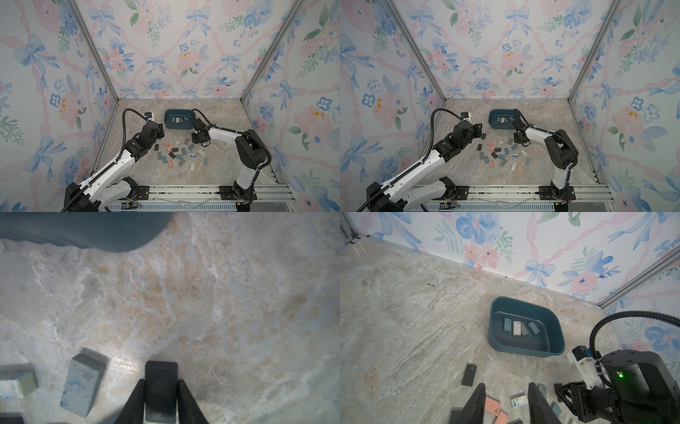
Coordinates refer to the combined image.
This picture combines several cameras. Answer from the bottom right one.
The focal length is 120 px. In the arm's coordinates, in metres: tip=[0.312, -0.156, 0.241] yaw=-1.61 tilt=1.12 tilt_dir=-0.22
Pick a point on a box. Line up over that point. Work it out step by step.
Box: at (492, 307)
Where the gripper would land: (471, 402)
Gap right in the picture: about 0.015 m
Gap up in the picture: about 0.212 m
Picture right, in the arm's axes = (cos(yaw), sin(yaw)) = (cos(-1.61), sin(-1.61)) = (-0.039, -0.999)
Picture up, in the arm's axes = (-sin(yaw), cos(yaw)) = (0.999, -0.039)
Move = gap right * picture right + gap up * picture up = 0.015 * (-0.039, -0.999) + 0.212 * (0.999, -0.039) = (0.211, -0.023) m
New position = tip + move = (0.312, -0.156) + (0.211, -0.023) = (0.523, -0.179) m
Length of the move = sqrt(0.211^2 + (-0.023)^2) = 0.212 m
Already lined up (within 0.02 m)? 0.212 >= 0.02, so no
